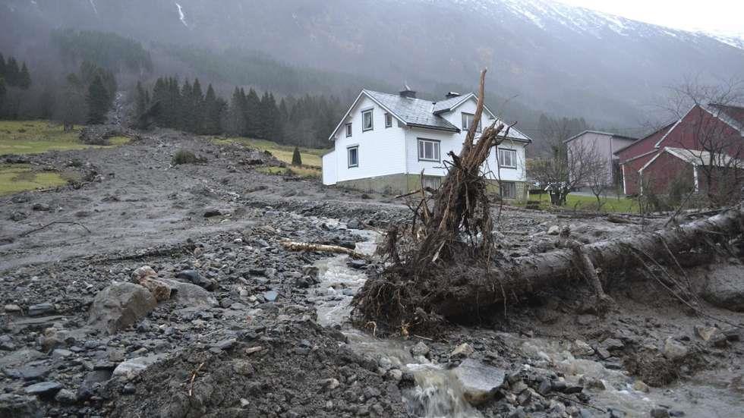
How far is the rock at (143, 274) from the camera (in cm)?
727.7
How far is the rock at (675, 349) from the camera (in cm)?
602.0
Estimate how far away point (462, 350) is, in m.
5.590
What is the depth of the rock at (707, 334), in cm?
671.5
